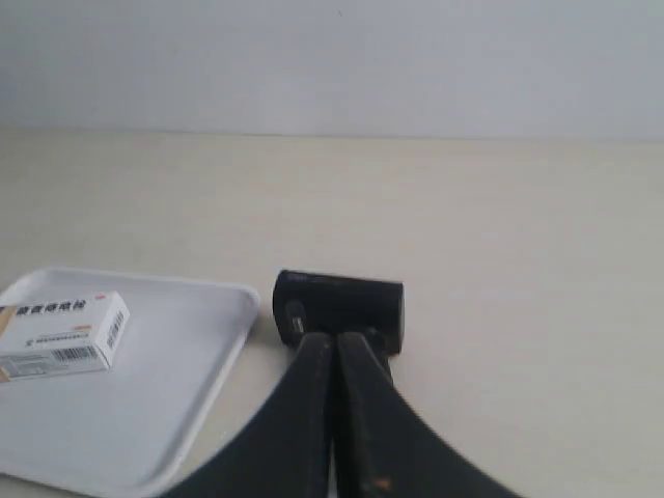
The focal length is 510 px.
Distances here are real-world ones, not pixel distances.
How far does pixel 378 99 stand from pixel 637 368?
1.354 feet

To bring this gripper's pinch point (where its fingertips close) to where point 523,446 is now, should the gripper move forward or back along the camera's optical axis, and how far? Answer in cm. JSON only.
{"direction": "forward", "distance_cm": 20.3}

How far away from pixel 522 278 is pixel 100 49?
611 millimetres

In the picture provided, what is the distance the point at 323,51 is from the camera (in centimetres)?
61.7

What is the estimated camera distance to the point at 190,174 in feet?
2.12

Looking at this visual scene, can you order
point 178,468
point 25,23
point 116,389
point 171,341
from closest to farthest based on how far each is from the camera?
1. point 178,468
2. point 116,389
3. point 171,341
4. point 25,23

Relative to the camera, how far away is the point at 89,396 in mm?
388

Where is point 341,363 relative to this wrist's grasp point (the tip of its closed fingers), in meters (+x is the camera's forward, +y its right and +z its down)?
(-0.021, 0.001, -0.007)

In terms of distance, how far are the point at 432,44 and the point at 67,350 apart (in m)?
0.47

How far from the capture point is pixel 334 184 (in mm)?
594

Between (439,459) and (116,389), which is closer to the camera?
(439,459)

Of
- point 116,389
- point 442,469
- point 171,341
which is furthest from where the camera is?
point 171,341

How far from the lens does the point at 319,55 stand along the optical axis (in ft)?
2.04

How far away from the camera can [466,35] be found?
56.5cm

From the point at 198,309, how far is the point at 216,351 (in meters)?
0.05

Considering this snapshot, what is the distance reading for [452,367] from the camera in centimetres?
37.5

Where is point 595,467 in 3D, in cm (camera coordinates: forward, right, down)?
(30.8, 15.8, 14.2)

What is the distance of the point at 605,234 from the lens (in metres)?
0.47

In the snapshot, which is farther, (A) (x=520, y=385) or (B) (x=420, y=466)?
(A) (x=520, y=385)

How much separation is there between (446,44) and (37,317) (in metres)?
0.49

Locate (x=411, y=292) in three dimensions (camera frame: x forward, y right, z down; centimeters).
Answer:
(44.2, 7.0, 5.5)

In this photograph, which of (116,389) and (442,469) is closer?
(442,469)

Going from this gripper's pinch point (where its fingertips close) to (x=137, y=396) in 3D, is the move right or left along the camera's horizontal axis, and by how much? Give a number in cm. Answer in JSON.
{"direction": "left", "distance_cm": 14.6}

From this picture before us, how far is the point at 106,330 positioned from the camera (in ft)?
1.32

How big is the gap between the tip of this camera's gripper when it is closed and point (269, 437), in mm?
47

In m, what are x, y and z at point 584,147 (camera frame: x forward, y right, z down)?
(0.599, 0.295, -0.094)

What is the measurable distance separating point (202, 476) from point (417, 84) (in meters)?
0.60
